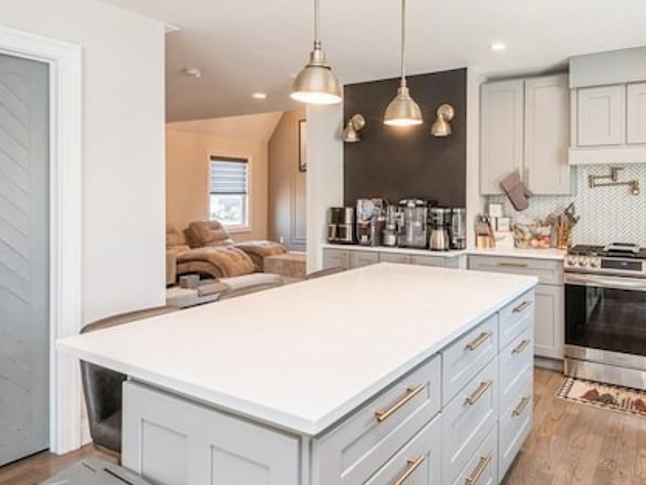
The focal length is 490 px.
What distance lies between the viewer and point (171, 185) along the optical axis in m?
9.28

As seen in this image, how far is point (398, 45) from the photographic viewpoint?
352cm

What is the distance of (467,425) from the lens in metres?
1.74

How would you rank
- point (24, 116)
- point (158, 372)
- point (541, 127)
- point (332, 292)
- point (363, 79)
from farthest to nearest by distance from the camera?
point (363, 79), point (541, 127), point (24, 116), point (332, 292), point (158, 372)

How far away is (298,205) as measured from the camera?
34.5 ft

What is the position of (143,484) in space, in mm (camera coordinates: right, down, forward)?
(-447, 614, 1329)

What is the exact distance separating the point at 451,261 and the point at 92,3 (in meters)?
2.97

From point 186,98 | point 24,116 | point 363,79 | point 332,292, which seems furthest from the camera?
point 186,98

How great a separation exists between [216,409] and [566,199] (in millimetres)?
3769

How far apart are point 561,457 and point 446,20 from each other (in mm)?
2623

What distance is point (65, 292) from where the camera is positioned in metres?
2.79

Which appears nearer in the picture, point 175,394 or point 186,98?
point 175,394

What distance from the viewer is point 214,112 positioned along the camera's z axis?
20.9 feet

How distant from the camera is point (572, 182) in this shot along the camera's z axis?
151 inches

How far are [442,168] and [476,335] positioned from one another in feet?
9.02

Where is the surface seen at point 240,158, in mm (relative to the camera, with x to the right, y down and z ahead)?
(-1659, -1760, 10474)

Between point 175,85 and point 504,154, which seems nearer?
point 504,154

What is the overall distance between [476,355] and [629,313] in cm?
211

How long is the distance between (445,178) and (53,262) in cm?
300

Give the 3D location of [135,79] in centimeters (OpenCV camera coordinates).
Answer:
(-108, -96, 303)

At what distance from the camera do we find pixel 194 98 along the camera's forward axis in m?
5.50

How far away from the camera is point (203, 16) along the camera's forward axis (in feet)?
10.0

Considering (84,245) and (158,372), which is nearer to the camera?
(158,372)
